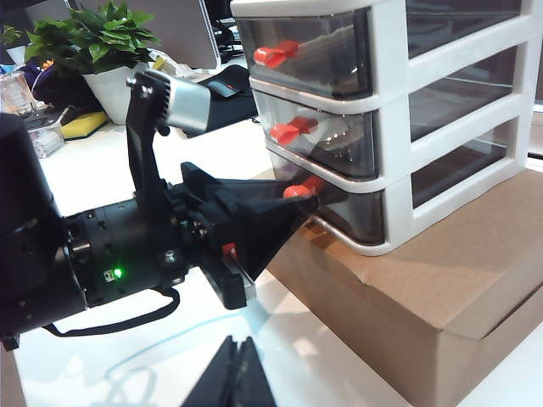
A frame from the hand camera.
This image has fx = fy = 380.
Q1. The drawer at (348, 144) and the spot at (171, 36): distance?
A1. About 1271 mm

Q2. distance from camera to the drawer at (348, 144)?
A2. About 226 mm

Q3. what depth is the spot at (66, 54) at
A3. About 849 mm

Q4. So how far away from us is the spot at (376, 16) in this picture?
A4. About 180 mm

